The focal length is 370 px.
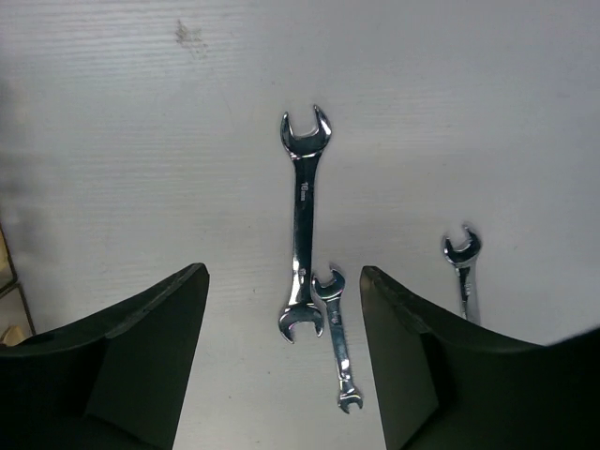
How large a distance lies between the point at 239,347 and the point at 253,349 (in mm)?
11

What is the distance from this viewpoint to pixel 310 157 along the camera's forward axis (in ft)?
0.80

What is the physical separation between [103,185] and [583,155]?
1.092ft

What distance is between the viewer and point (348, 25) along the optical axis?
22.0 cm

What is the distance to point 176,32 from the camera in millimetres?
214

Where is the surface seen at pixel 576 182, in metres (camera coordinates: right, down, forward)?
(0.205, -0.036, 0.265)

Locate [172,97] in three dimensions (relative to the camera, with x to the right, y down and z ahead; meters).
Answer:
(-0.076, -0.082, 0.225)

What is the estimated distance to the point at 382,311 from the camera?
4.30 inches

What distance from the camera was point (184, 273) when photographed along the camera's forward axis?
13.2 cm

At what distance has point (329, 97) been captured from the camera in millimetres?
233

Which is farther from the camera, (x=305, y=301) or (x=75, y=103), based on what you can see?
(x=305, y=301)

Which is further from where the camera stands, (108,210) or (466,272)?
(466,272)

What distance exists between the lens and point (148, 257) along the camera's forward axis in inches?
10.08

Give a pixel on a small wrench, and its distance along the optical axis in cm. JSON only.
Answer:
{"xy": [337, 342], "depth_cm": 29.0}

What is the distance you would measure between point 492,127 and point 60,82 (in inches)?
10.93

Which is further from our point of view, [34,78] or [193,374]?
[193,374]

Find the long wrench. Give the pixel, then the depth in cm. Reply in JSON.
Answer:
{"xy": [302, 220], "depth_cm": 25.6}

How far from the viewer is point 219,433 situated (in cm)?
31.1

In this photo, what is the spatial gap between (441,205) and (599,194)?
0.401ft
